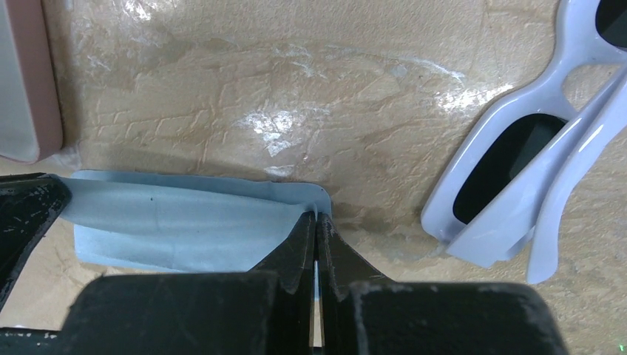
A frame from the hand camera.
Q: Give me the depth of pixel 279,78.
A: ~4.9 inches.
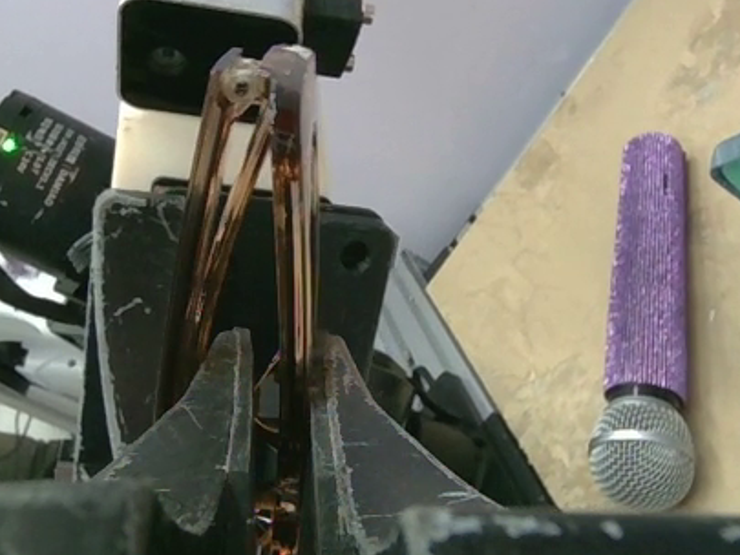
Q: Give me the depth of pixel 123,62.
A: ~7.6 inches.
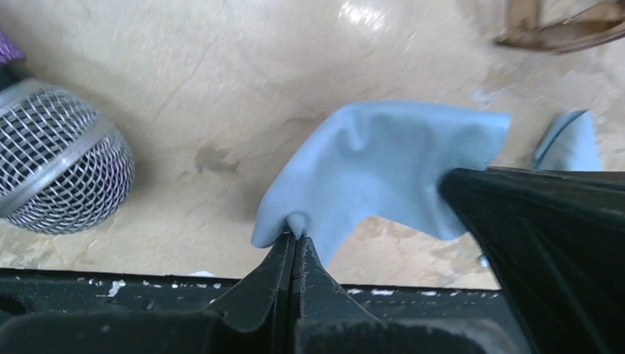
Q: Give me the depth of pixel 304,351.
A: ~1.2 inches.
